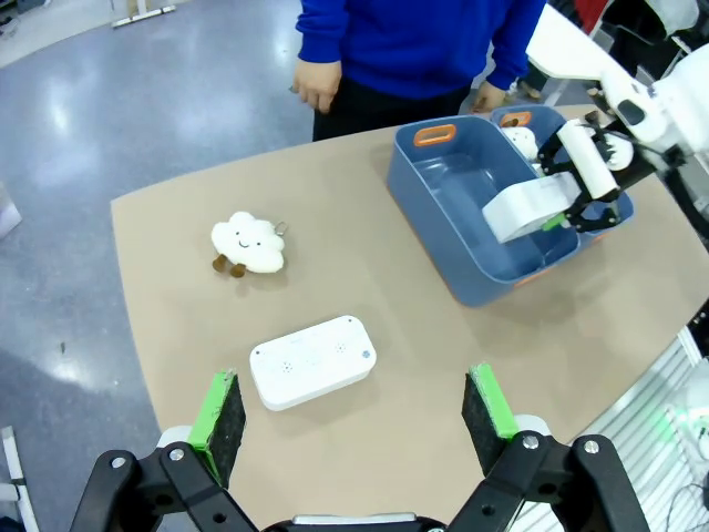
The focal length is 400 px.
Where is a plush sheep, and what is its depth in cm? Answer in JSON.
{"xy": [247, 243], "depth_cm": 49.5}
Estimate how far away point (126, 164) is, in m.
1.590
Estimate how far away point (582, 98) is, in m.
2.590
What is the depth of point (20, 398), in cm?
104.3
